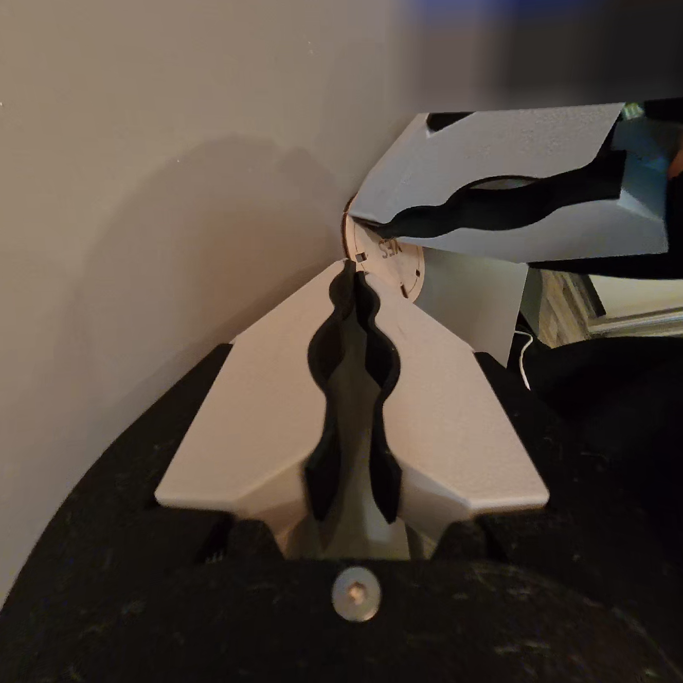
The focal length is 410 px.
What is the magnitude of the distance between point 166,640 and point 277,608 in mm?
12

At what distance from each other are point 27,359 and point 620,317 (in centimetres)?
339.8

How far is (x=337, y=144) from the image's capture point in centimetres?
16.6

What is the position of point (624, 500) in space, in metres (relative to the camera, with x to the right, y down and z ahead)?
(0.045, 0.025, 0.065)

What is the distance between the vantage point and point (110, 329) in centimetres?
10.0

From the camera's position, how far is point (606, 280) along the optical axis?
281.3cm

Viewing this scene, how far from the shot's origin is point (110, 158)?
0.10 metres

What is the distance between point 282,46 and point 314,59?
0.055ft

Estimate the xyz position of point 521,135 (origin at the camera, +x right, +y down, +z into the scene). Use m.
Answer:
(0.042, -0.049, 0.091)

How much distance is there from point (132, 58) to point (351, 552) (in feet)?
0.53

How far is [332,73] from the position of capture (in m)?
0.17

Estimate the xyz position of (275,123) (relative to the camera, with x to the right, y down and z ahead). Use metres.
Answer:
(-0.023, -0.079, 0.144)

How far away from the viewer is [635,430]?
0.23 meters

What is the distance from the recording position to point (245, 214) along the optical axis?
13.1 cm

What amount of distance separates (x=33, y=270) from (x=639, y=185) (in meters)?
0.14

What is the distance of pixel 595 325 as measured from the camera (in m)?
2.88

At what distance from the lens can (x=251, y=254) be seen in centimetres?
13.0
